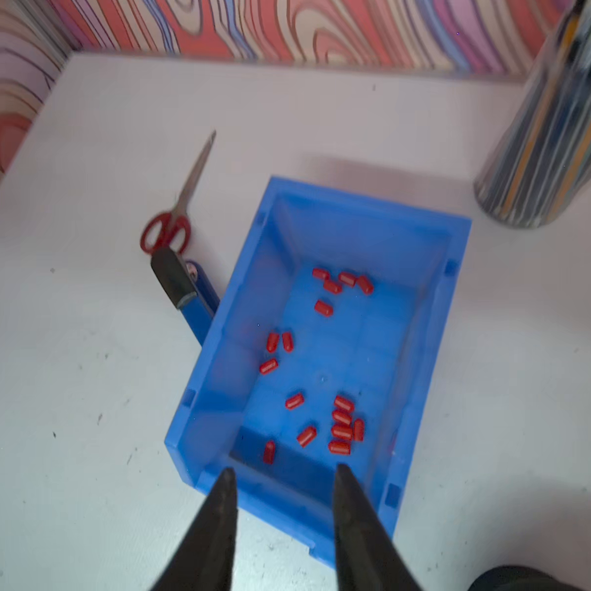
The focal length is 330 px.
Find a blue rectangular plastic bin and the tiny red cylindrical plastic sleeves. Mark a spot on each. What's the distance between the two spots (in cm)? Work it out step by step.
Blue rectangular plastic bin: pixel (369, 214), depth ≈ 25.1 cm
Tiny red cylindrical plastic sleeves: pixel (342, 432), depth ≈ 30.3 cm
Offset across the image ≈ 17.5 cm
Depth offset = 30.3 - 25.1 = 5.2 cm
Straight-line distance = √(offset across the image² + depth offset²) = √(17.5² + 5.2²) = 18.3 cm
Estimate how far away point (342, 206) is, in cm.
25.6
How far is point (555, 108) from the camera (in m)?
0.221
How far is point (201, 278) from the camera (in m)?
0.383
